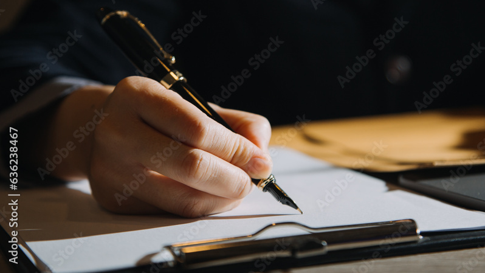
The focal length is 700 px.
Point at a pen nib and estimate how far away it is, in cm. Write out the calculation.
Location: (279, 194)
Endpoints: (267, 183), (302, 213)
Span in pixels = √((302 - 267)² + (213 - 183)²) = 46 px
Actual span ≈ 2.4 cm
Distance = focal length · actual span / span in pixels = 700 · 2.4 / 46 = 36.5 cm
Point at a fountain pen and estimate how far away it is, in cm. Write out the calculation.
Location: (166, 75)
Endpoints: (103, 7), (299, 211)
Span in pixels = √((299 - 103)² + (211 - 7)²) = 283 px
Actual span ≈ 15.8 cm
Distance = focal length · actual span / span in pixels = 700 · 15.8 / 283 = 39.1 cm
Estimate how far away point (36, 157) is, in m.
0.436
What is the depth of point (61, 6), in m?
0.543
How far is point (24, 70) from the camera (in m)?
0.452
